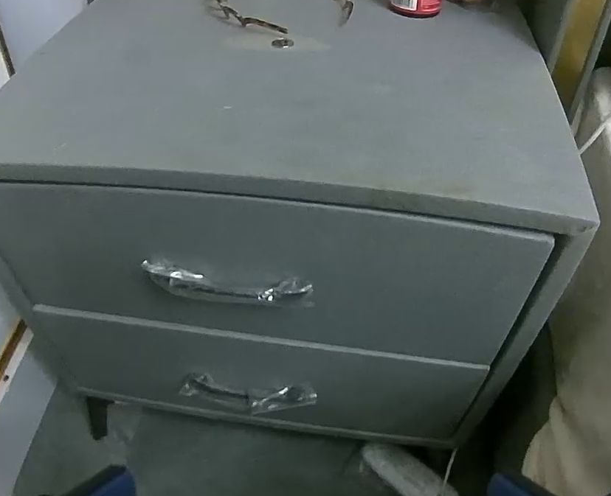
pixel (100, 423) distance from viewpoint: 72.0cm
depth at pixel (0, 323): 66.9cm
pixel (496, 7) distance to camera: 57.6cm
pixel (255, 365) camera depth: 54.2cm
